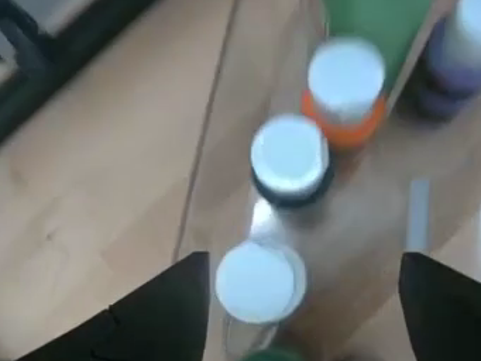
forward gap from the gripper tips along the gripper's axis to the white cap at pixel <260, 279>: 3.8 centimetres.
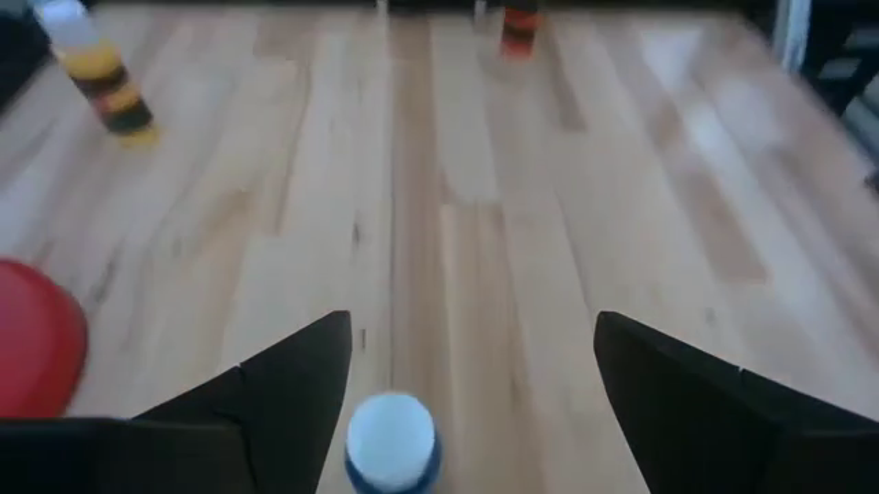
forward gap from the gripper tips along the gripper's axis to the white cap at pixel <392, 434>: 1.2 centimetres.
